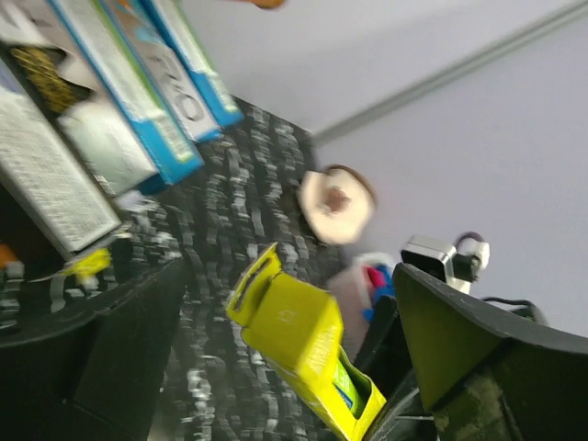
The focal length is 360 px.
Give the depth of the spot at pixel 233,408 relative to the camera. Round it. Reply in plain English.

The z-distance from the camera to the spot at pixel 233,408 is 20 in.

I'd like to know the distance between the spot at pixel 250,96 and the spot at pixel 185,50. Round it. Reply in plain English.

The distance separating the spot at pixel 250,96 and the spot at pixel 185,50 is roughly 18 in.

Which is the more distant of the spot at pixel 147,108 and the spot at pixel 311,168? Reply in plain English.

In this photo, of the spot at pixel 147,108 and the spot at pixel 311,168, the more distant one is the spot at pixel 311,168.

Is the spot at pixel 185,50 more in the foreground than the spot at pixel 505,228?

yep

The spot at pixel 147,108 and the spot at pixel 59,42: distance? Round it. Reply in plain English.

The straight-line distance between the spot at pixel 147,108 and the spot at pixel 59,42 is 3 in.

